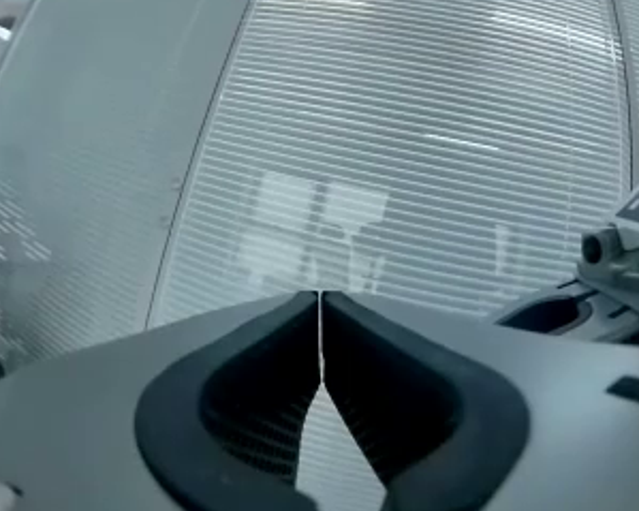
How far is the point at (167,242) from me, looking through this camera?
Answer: About 786 millimeters.
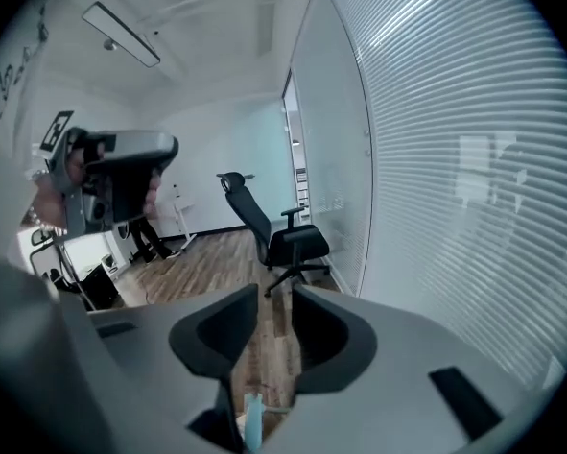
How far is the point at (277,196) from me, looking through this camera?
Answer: About 2729 millimeters.
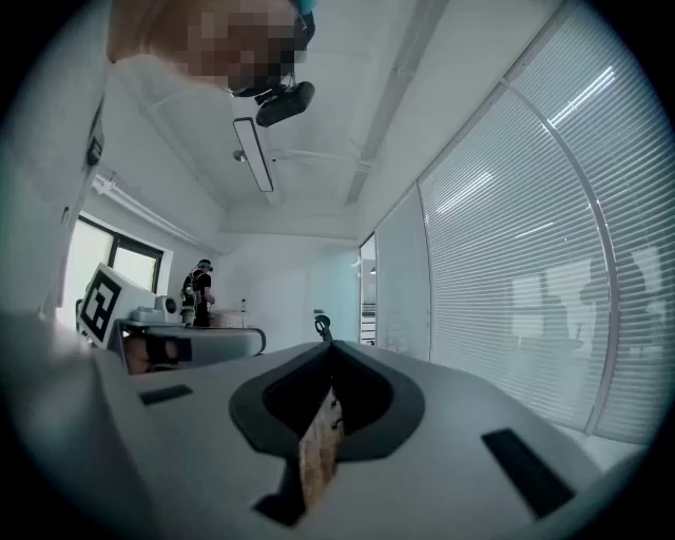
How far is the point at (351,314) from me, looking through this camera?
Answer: About 3128 millimeters.
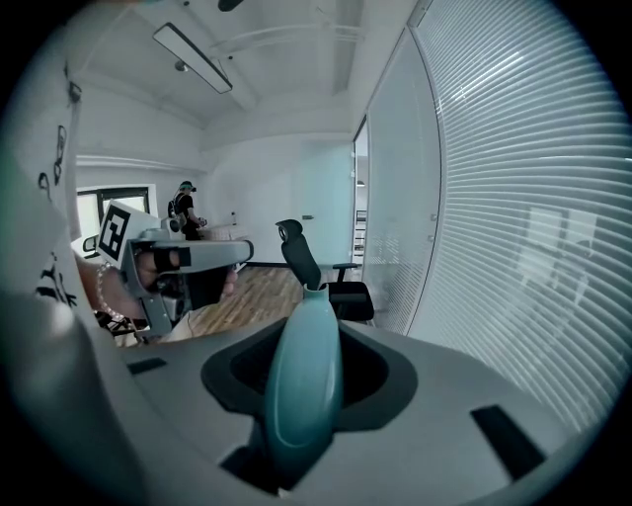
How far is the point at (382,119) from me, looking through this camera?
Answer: About 998 millimeters.
